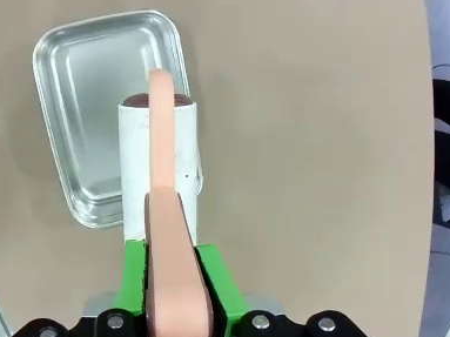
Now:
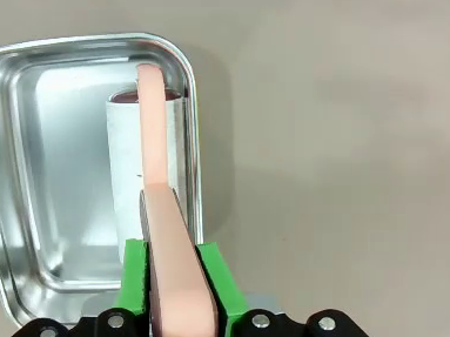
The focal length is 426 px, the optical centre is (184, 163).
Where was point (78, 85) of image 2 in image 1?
[94, 52]
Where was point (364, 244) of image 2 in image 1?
[298, 136]
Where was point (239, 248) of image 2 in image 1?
[214, 148]
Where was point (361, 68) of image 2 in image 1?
[272, 19]
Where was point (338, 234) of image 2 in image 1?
[278, 130]
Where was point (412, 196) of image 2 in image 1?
[324, 98]
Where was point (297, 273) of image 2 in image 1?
[256, 161]
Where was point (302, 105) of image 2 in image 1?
[239, 46]
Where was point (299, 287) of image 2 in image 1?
[259, 172]
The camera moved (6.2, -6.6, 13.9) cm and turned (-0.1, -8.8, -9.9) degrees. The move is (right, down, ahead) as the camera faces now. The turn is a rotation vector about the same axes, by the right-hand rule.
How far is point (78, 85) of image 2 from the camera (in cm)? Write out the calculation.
Match in image 1: (94, 52)
Lens distortion: too large to triangulate
Estimated depth: about 26.5 cm
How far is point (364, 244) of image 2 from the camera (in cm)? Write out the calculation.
Match in image 1: (298, 136)
Lens distortion: too large to triangulate
Estimated depth: about 30.4 cm
